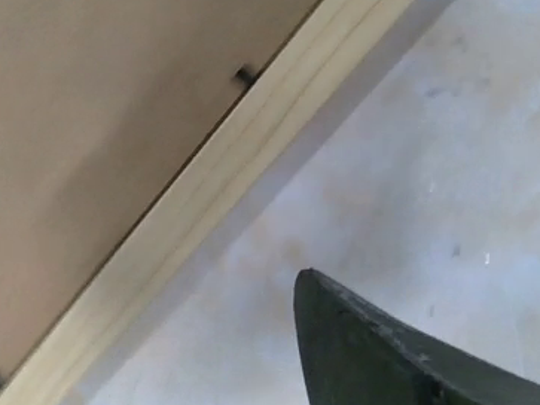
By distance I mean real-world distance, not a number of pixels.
> What is the direct line distance between point (253, 133) and point (130, 26)?
0.041 m
> At what distance from the camera does point (408, 316) appear?
0.184 m
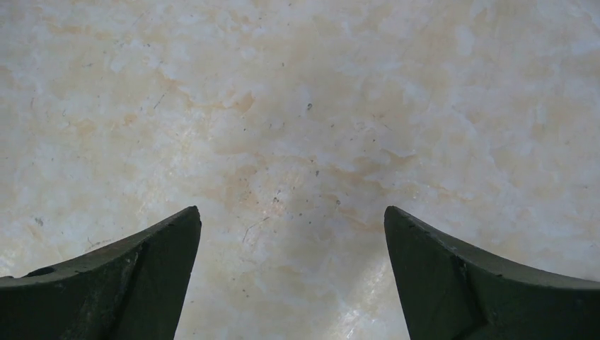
> What is the direct line distance between point (326, 205) and point (420, 284)?
0.147 m
> At what distance from the camera does point (326, 205) appear?
0.252 m
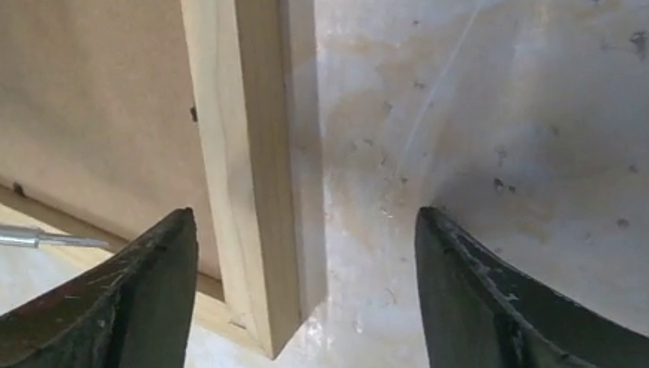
> What is the direct line distance between point (341, 72) and point (259, 130)?
0.025 m
> At what distance from the camera does point (259, 130) appear?
0.153 m
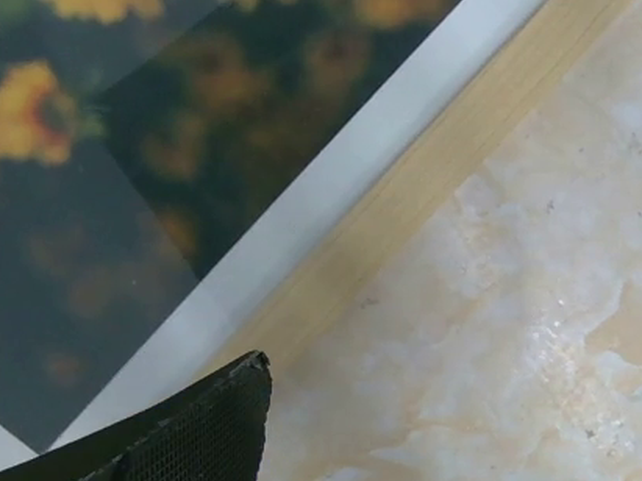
> What is the direct line distance between point (181, 291) and point (520, 27)?
0.151 m
> At what distance from the camera does point (520, 27) appear?
0.231 m
